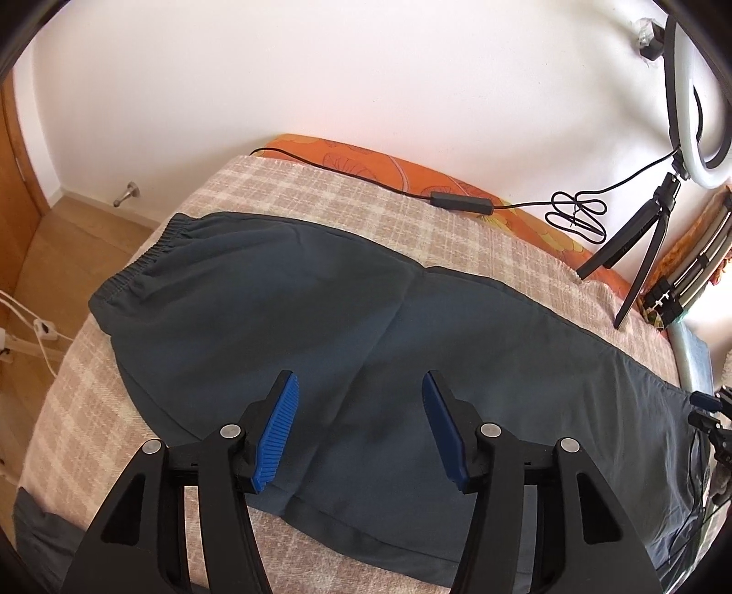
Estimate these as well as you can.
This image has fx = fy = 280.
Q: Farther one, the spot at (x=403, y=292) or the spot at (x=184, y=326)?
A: the spot at (x=403, y=292)
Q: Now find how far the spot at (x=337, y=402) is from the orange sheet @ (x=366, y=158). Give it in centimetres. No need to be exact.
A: 30 cm
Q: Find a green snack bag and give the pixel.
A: can't see any green snack bag
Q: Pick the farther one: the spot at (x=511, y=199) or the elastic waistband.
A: the spot at (x=511, y=199)
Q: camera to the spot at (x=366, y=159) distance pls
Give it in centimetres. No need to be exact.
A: 32 cm
